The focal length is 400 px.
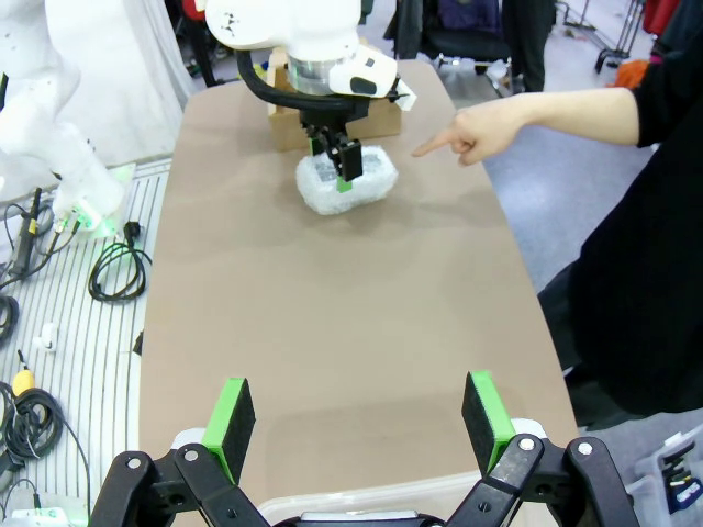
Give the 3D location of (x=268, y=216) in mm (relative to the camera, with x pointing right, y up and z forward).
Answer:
(-139, 91, 655)

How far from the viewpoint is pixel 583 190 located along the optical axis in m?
1.87

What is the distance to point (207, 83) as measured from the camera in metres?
2.10

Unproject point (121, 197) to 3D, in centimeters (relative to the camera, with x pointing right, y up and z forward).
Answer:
(-56.9, 18.4, 86.7)

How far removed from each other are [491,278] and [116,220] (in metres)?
0.83

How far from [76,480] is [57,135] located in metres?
0.67

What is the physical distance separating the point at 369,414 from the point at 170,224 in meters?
0.47

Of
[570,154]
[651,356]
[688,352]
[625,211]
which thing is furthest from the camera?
[570,154]

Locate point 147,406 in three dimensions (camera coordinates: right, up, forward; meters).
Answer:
(-0.291, -0.193, 0.499)

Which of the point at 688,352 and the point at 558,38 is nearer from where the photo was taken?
the point at 688,352

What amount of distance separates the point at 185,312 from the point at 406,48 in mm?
2051

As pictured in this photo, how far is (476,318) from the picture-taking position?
54.4 centimetres

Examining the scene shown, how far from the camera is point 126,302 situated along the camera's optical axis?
73.6cm

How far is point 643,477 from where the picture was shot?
1063 mm

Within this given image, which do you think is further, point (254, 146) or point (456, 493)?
point (254, 146)

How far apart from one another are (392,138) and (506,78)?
211.9cm

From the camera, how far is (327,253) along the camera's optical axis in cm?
61.2

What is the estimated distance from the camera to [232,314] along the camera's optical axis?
566 millimetres

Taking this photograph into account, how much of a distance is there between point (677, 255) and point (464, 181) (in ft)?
1.25

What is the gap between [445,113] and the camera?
77.8cm

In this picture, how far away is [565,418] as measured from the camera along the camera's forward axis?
0.46 m

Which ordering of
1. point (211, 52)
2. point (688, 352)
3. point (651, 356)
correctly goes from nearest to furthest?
point (688, 352) < point (651, 356) < point (211, 52)

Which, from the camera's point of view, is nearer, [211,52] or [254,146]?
[254,146]
